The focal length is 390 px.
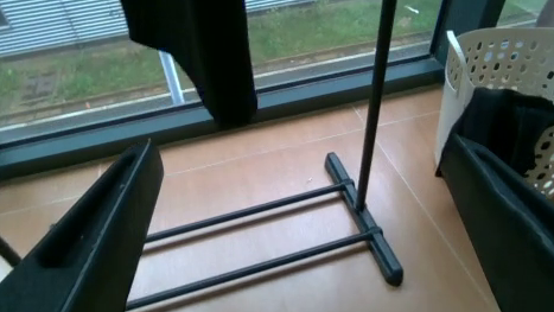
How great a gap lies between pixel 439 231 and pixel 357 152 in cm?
30.5

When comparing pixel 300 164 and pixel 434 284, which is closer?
pixel 434 284

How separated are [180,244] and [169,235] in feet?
0.114

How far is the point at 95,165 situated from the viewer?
3.557ft

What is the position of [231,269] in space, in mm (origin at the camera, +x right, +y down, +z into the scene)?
(-98, 247, 836)

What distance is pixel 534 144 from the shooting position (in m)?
0.699

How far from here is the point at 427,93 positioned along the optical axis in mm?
1260

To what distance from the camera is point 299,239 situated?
888 millimetres

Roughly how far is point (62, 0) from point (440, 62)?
110.9 cm

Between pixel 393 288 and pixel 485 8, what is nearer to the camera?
pixel 393 288

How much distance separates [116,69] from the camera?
3.411 feet

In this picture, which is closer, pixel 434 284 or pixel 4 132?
pixel 434 284

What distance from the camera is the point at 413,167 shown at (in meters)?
1.030

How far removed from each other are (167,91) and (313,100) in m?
0.436

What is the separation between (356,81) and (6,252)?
101.2 centimetres

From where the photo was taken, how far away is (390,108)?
3.972 feet

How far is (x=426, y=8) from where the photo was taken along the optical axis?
120.6 centimetres

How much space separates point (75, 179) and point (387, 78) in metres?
0.975

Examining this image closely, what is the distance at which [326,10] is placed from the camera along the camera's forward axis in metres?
1.102

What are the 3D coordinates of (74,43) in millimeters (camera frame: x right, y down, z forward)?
(-505, -281, 969)

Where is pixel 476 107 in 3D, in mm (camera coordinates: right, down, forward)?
(381, -93, 743)
